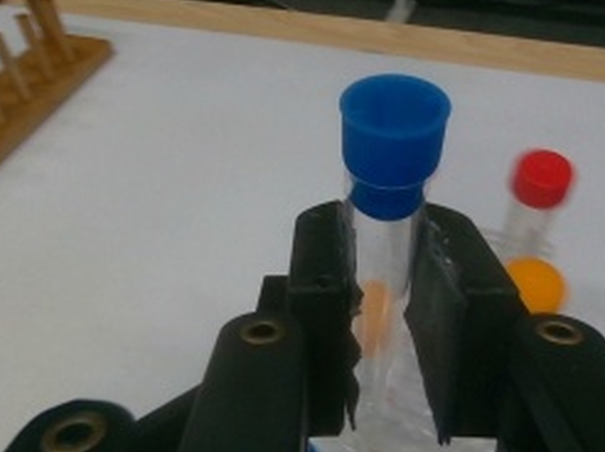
The real width of the blue cap at column 394, row 104 is roughly 13 millimeters.
Along the camera's viewing axis, the blue cap at column 394, row 104 is 73 millimeters out.
The span of the blue cap at column 394, row 104 along its longest direction is 21 millimeters.
The red cap at column 542, row 178 has a width of 20 millimeters.
